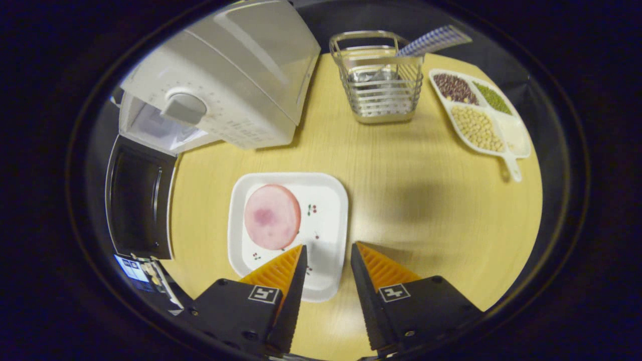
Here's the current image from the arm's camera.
Q1. Next, the distance between the point at column 233, row 132 and the point at column 425, row 262. I need it in cm.
A1. 31.2

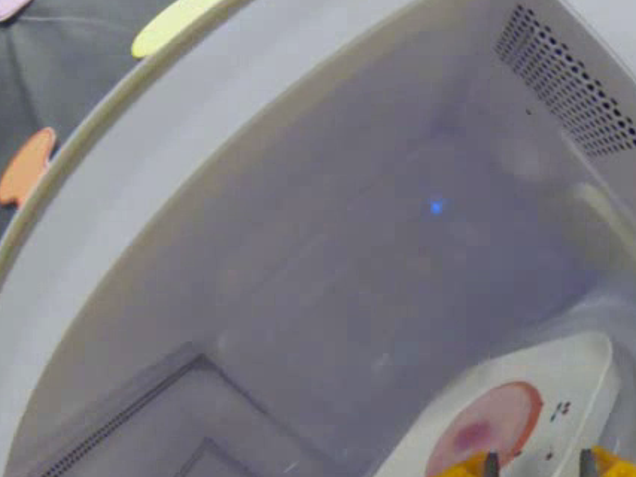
Q2. Next, the distance between the point at column 166, row 103 and the point at column 496, row 206. I need it in cm.
A2. 24.7

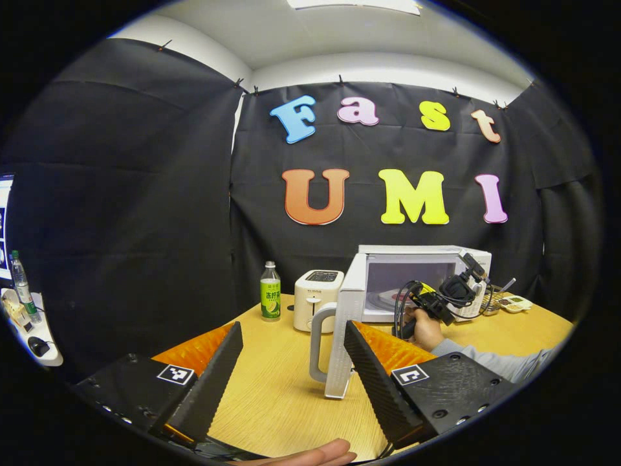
Q3. Next, the distance between the point at column 230, row 193 and the point at column 350, row 294. I need it in cm.
A3. 95.5

